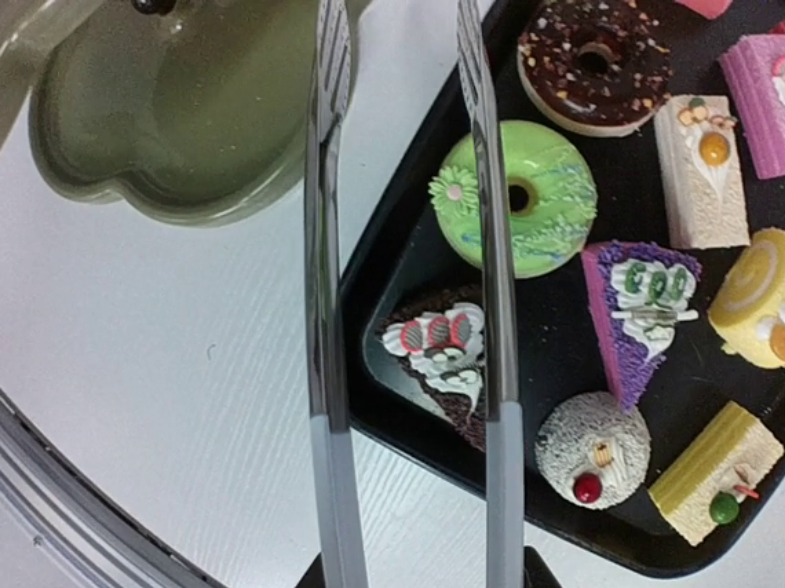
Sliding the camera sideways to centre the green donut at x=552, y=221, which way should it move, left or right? right
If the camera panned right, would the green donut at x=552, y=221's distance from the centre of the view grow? no
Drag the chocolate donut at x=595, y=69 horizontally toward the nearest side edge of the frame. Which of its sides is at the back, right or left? left
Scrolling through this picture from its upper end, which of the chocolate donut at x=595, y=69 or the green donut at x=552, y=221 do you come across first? the chocolate donut
